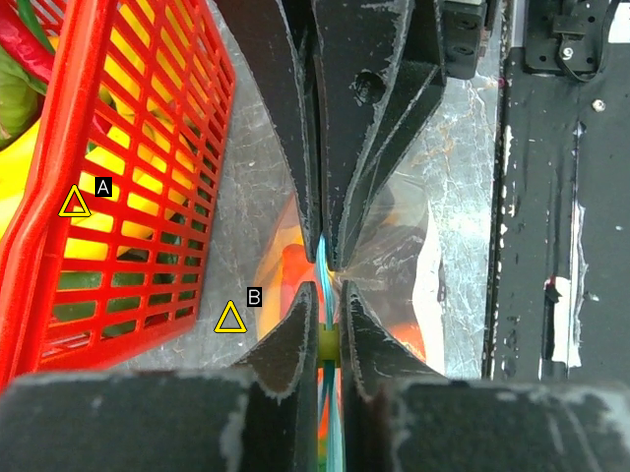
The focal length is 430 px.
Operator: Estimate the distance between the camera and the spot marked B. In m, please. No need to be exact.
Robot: ~0.39 m
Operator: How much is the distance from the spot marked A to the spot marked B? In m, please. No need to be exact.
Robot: ~0.23 m
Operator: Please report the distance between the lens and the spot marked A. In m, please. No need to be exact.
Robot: ~0.19 m
